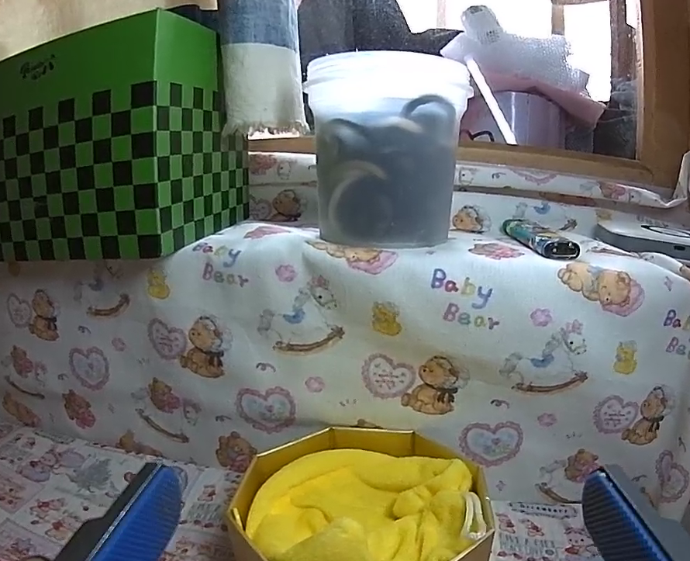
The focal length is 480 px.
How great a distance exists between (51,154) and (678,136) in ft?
1.512

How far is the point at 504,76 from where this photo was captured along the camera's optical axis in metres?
0.382

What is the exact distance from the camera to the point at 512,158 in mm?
350

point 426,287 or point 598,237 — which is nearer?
point 426,287

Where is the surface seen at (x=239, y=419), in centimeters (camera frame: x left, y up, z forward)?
(6.3, -8.1, 26.8)

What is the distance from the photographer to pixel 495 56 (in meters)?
0.383

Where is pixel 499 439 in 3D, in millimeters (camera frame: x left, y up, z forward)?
(-87, -89, 246)

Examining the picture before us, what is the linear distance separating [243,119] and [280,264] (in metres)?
0.097

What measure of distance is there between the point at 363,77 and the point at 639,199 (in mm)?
226

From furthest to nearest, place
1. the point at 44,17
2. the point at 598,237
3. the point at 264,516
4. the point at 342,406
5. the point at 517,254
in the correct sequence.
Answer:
the point at 44,17 > the point at 598,237 > the point at 342,406 > the point at 517,254 > the point at 264,516

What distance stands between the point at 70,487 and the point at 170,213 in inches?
7.16

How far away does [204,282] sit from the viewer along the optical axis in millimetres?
253

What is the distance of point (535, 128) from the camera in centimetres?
39.8

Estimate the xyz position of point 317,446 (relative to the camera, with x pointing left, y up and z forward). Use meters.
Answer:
(0.016, -0.092, 0.254)

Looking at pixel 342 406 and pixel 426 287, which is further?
pixel 342 406

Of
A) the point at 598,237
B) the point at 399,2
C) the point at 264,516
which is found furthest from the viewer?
the point at 399,2

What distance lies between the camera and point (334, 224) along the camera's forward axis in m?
0.258

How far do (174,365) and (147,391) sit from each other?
0.034 metres

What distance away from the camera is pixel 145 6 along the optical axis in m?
0.307

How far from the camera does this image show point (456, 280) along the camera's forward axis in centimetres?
22.5

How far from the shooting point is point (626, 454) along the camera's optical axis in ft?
0.751

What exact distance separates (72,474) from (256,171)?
25.2cm

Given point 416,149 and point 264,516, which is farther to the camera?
point 416,149
